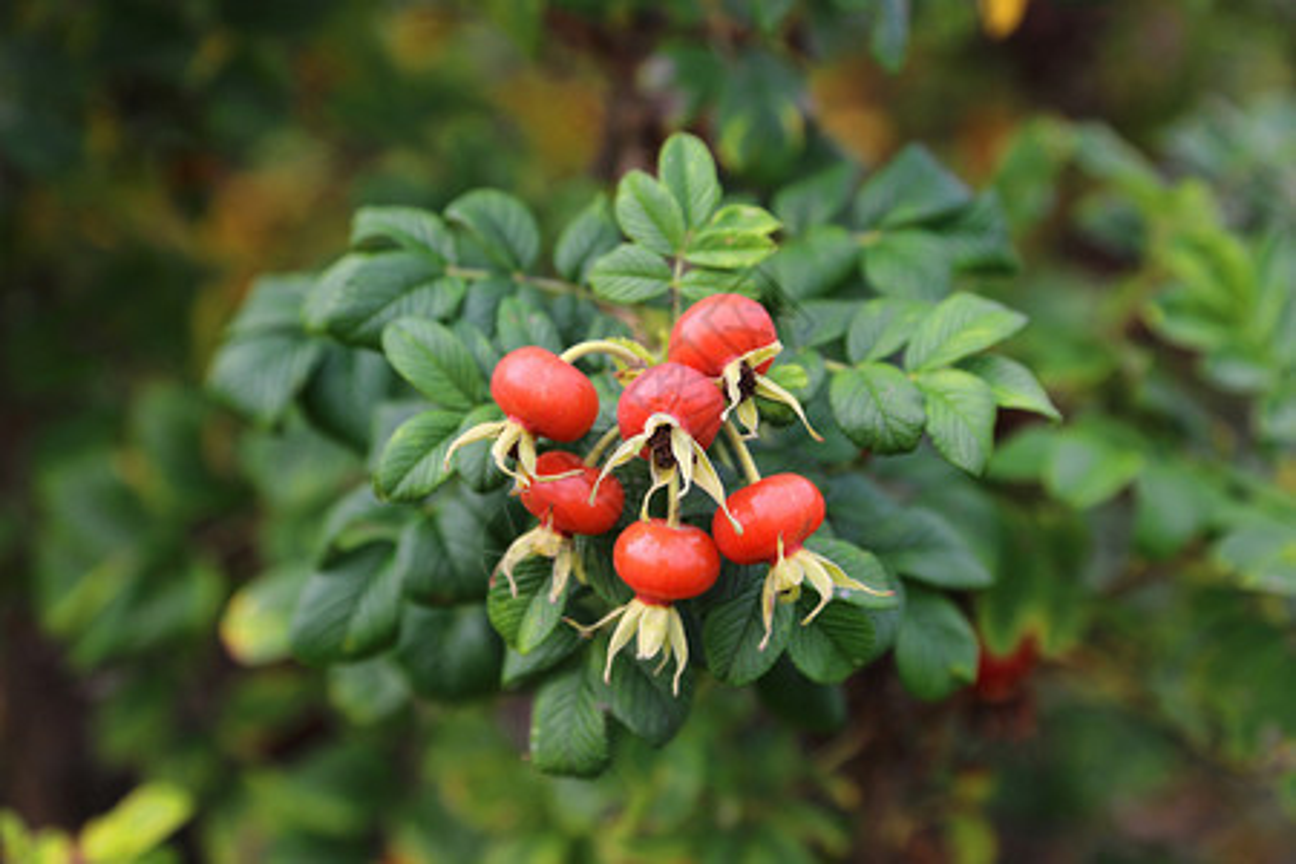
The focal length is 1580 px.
[request] Actual length of the green leaf at (381, 295), please.
[reply] I'd guess 4 cm.
[request] Would the dark green leaf at (349, 606) go between two walls 4 cm apart?
[reply] Yes
[request] How long is the ripe red fruit at (770, 519) please?
[reply] Looks like 2 cm.
[request] What's the minimum gripper opening that fits around the cluster of rose hips?
[reply] Around 7 cm across.
[request] how far the ripe red fruit at (770, 519) from the dark green leaf at (349, 606)
[reply] It comes to 14 cm.
